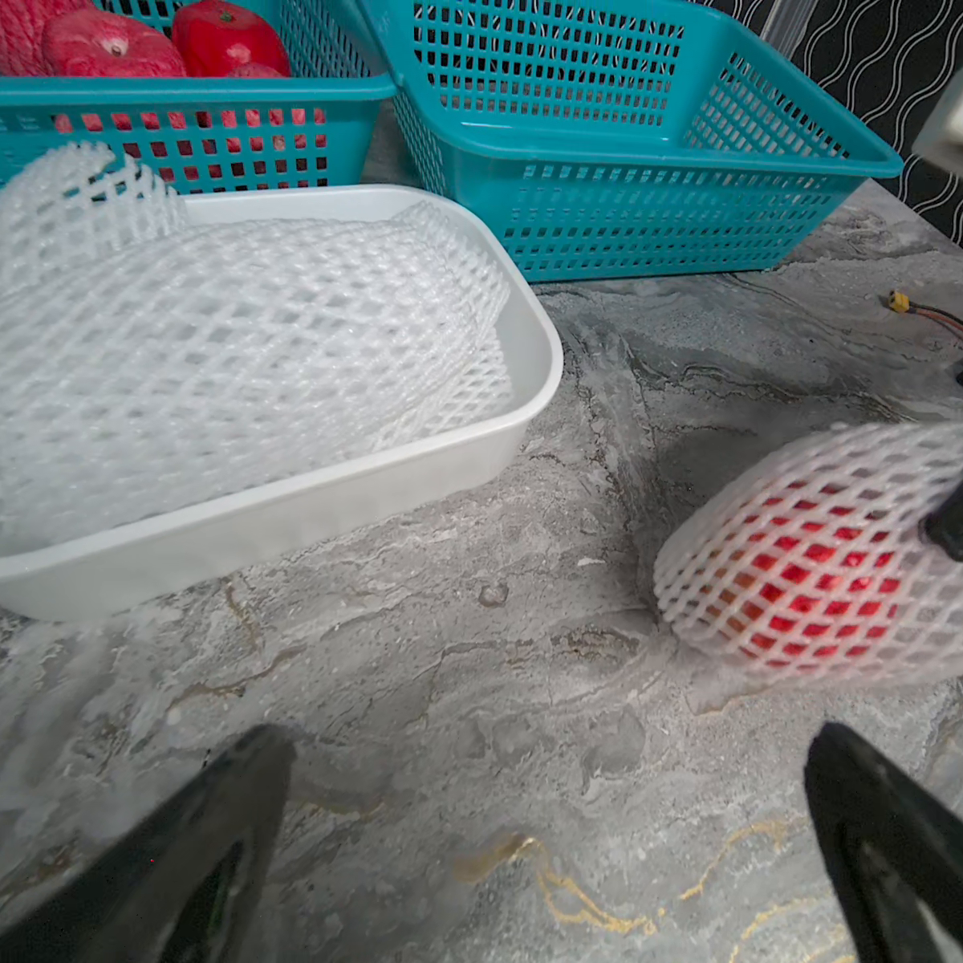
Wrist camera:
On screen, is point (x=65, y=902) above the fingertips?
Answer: No.
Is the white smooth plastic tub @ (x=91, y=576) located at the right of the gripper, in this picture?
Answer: No.
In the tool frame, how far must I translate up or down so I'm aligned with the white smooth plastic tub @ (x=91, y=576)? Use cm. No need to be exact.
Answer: 2 down
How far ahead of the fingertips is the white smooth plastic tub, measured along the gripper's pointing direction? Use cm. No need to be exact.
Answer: 7
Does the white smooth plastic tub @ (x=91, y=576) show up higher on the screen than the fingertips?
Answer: Yes.
